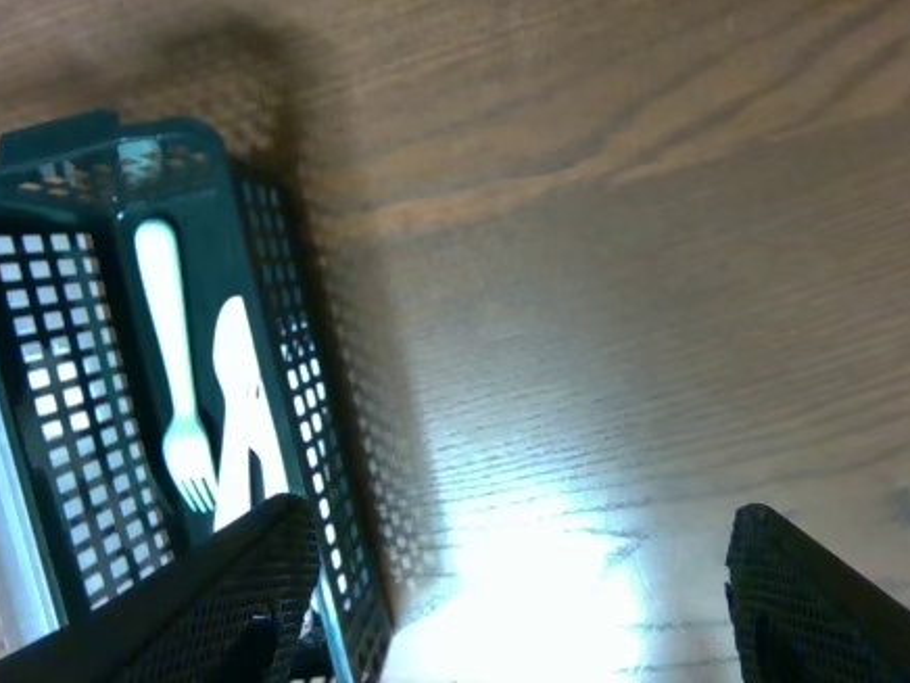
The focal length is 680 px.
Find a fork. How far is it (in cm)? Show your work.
Location: (186, 454)
Edges: (149, 220), (197, 510)
Apparent size = √((197 − 149)² + (510 − 220)²) = 294 px
True size ≈ 15.6 cm
Distance from the camera = focal length × true size ÷ apparent size = 680 × 15.6 ÷ 294 = 36.1 cm
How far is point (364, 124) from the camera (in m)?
0.343
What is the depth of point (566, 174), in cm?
33.5
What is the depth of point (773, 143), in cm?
32.2
